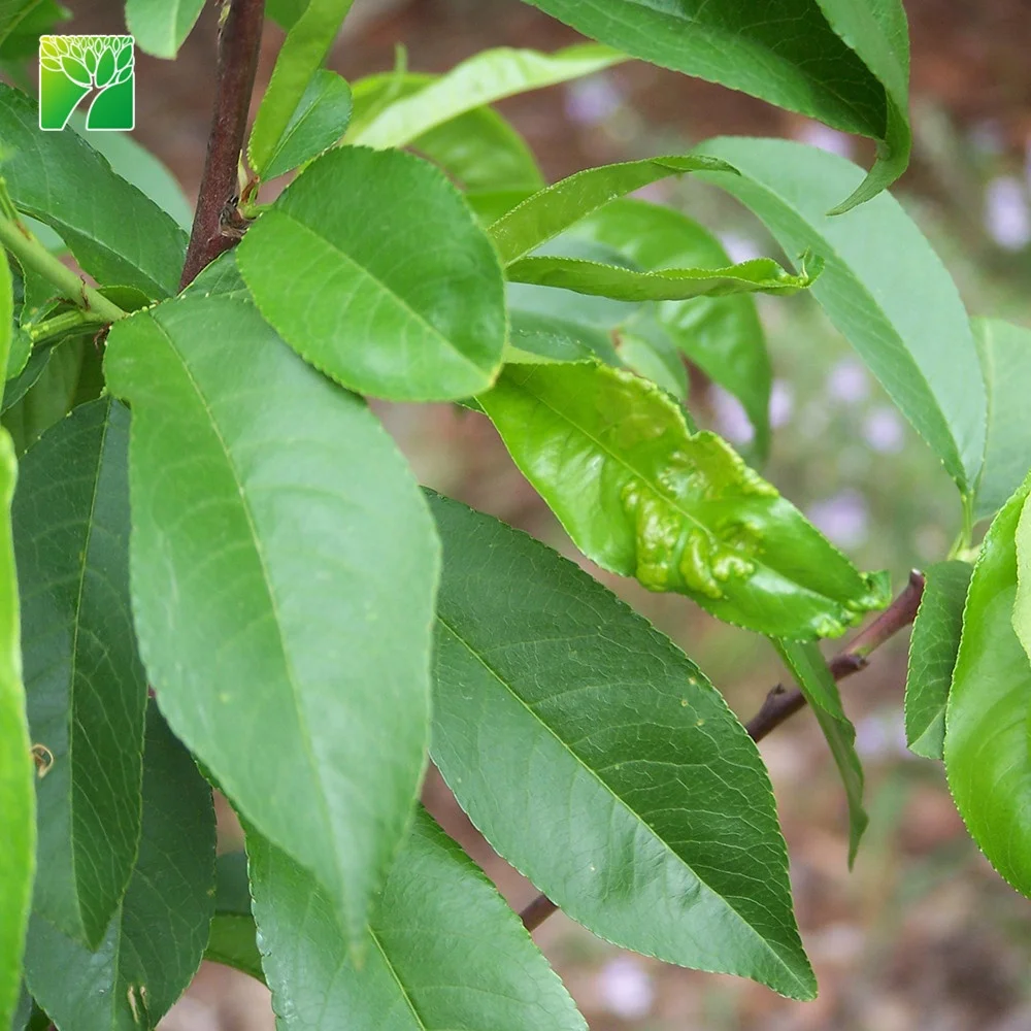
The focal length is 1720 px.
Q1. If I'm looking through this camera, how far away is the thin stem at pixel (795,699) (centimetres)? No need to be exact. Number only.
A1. 25

